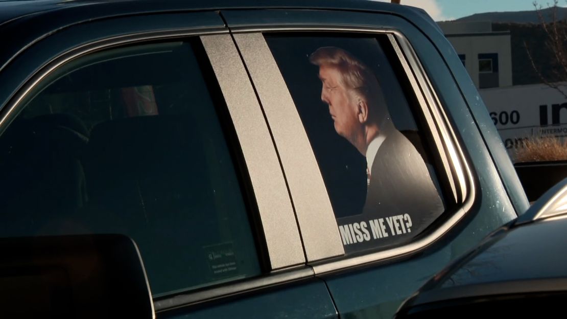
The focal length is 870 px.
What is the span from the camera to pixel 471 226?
2.51 metres

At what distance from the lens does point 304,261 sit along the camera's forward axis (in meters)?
2.15

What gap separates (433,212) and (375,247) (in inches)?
11.5

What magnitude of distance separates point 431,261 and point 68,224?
101cm

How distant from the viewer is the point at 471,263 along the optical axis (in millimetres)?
1677

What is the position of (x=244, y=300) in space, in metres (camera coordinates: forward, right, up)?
(1.97, -0.09, -0.32)

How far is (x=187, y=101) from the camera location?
7.12ft

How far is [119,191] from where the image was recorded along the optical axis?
1.95 meters

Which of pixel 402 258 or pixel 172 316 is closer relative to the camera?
pixel 172 316

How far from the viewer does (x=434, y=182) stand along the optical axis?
102 inches

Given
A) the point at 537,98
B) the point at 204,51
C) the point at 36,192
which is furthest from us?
the point at 537,98

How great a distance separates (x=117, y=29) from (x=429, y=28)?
1.18 meters

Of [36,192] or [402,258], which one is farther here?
[402,258]

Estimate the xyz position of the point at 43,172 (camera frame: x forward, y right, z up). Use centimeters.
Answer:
(186, -51, -3)

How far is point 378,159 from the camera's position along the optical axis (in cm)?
250

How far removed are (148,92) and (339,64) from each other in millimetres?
641

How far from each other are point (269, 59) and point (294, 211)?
426mm

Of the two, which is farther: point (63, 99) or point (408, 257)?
point (408, 257)

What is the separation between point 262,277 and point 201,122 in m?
0.42

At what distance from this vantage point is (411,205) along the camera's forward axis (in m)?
2.51

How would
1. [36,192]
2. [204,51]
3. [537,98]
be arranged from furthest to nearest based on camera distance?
[537,98] > [204,51] > [36,192]

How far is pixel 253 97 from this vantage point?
2.20 metres

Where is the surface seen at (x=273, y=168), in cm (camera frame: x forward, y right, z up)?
(216, -2, -2)
